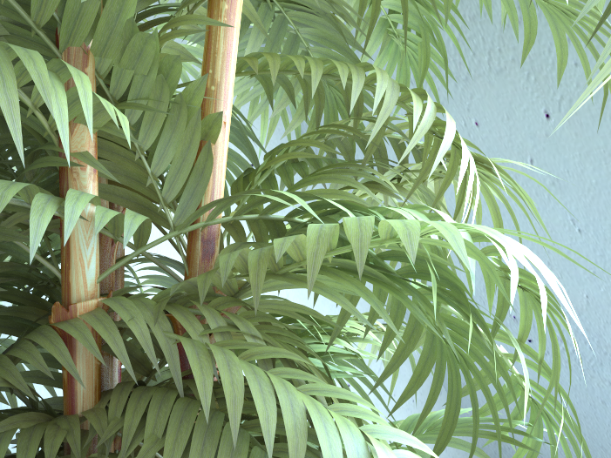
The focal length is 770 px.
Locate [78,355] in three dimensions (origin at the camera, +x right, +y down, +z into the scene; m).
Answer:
(-0.15, 0.08, 0.49)

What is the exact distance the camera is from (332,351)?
2.27 feet

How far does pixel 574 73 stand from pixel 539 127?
14cm

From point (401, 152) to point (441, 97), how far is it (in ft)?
2.71

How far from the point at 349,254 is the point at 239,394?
0.75 ft

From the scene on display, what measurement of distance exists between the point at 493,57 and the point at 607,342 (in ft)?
2.21

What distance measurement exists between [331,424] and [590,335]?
4.63ft

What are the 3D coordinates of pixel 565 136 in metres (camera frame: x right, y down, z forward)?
(0.47, -0.17, 1.41)

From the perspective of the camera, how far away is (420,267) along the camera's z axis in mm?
564

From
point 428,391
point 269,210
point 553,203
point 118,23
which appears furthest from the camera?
point 428,391

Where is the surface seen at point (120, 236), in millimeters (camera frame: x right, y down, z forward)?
(-127, 5, 529)

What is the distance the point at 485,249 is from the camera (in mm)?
556

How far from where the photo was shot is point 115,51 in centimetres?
49

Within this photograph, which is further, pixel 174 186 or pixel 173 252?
pixel 173 252

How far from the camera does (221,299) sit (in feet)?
1.71

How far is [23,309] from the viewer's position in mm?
621

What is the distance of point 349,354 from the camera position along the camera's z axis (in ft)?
2.38

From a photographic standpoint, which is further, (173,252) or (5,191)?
(173,252)

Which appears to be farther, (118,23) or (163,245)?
(163,245)

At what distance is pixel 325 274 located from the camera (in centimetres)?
51

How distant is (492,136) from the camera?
153cm

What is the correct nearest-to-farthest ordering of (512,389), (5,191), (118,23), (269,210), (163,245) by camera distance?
(5,191)
(118,23)
(512,389)
(269,210)
(163,245)

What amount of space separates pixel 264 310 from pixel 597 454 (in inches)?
62.8
